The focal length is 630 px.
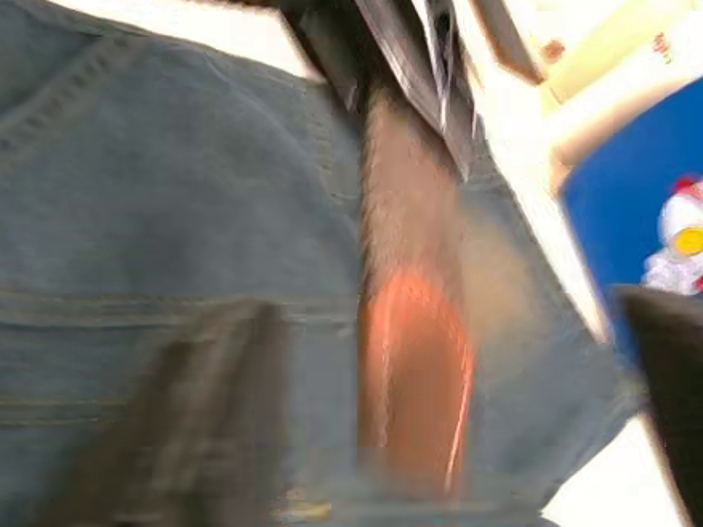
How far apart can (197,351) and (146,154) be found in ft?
0.715

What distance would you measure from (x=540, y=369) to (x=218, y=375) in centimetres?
35.2

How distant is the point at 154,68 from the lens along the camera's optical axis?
29.9 cm

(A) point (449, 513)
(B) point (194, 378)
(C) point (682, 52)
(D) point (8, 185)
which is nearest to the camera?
(B) point (194, 378)

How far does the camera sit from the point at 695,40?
501 mm

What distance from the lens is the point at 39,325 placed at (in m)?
0.214

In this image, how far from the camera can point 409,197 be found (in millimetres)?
130

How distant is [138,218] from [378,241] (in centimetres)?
16.9

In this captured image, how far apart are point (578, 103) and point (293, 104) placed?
0.345 meters

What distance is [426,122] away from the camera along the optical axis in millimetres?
137

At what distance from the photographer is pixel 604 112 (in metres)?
0.566

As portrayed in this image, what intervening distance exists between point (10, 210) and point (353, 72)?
5.85 inches

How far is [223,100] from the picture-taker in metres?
0.322

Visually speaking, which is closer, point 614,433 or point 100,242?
point 100,242

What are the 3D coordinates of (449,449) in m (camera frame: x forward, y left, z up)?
(0.118, -0.019, -0.035)

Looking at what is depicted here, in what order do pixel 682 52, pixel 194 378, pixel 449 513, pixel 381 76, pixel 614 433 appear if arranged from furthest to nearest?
pixel 682 52, pixel 614 433, pixel 449 513, pixel 381 76, pixel 194 378

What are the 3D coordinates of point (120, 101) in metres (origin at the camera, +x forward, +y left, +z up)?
(0.279, 0.099, 0.070)

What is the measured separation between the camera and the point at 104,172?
0.260 m

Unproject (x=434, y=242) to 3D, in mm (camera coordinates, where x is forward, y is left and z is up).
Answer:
(131, -18, 4)

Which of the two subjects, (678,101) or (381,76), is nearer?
(381,76)

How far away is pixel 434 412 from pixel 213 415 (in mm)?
59

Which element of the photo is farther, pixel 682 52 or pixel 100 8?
pixel 682 52

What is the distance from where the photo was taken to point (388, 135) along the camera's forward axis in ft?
0.428
